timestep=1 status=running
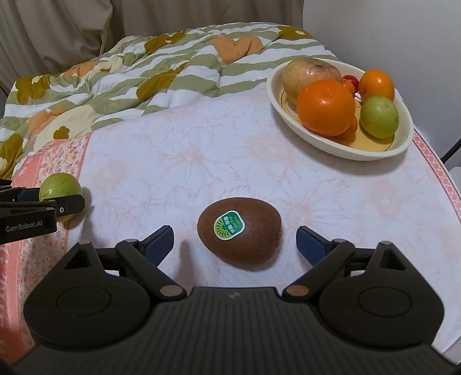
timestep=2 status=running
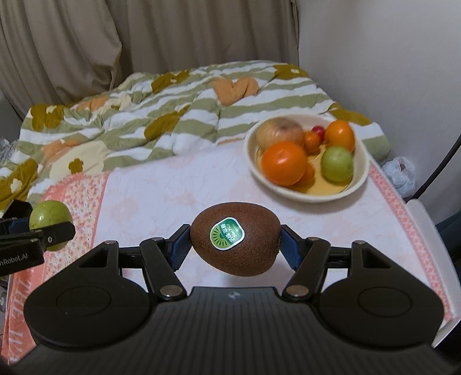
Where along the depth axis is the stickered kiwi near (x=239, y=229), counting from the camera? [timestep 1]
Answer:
Estimated at 14.0 cm.
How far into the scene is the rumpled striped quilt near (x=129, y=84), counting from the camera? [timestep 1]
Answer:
Roughly 64.8 cm.
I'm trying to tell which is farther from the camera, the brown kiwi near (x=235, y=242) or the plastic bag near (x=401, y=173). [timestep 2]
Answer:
The plastic bag, I'd say.
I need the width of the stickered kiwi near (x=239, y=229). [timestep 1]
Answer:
I'd put it at 6.1 cm.
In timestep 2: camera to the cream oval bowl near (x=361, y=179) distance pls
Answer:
It's about 26.2 cm away.
